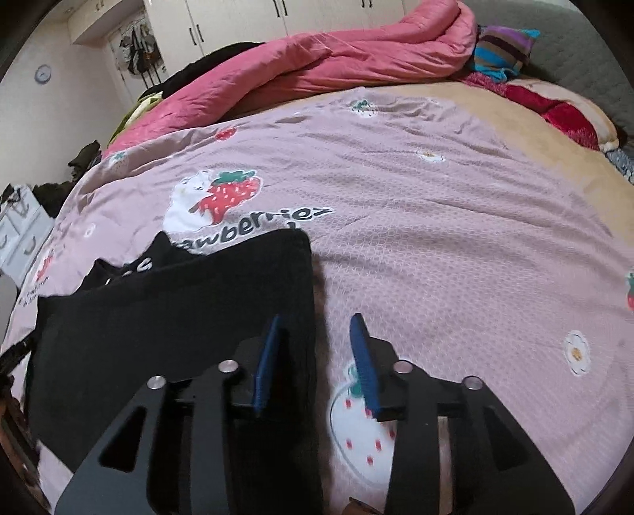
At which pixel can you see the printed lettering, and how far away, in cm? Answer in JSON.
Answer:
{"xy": [248, 229], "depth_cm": 21.5}

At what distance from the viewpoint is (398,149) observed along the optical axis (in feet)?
0.86

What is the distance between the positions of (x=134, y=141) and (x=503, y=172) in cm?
81.1

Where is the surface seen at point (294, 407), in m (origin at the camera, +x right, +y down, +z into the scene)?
(-0.010, 0.072, 0.104)

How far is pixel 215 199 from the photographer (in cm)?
26.6

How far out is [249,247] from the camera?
0.16m

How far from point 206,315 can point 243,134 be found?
38.4 cm

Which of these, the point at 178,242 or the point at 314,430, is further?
the point at 178,242

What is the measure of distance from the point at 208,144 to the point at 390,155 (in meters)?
0.37

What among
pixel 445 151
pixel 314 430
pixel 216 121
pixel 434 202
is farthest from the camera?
pixel 216 121

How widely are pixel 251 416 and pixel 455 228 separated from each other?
6.94 inches

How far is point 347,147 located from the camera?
287 mm

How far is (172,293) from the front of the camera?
6.52 inches

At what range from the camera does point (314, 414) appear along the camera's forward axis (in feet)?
0.36

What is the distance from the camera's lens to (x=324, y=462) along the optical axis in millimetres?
93

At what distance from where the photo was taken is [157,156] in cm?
44.7

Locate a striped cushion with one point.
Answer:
[503,52]

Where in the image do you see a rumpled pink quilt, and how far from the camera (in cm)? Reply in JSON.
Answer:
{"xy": [309, 67], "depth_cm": 57.1}

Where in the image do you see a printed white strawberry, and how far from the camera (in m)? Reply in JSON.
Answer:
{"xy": [361, 436], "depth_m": 0.100}

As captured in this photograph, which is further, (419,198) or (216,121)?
(216,121)

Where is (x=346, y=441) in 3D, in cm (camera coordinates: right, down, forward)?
(1.6, 9.4, 10.0)
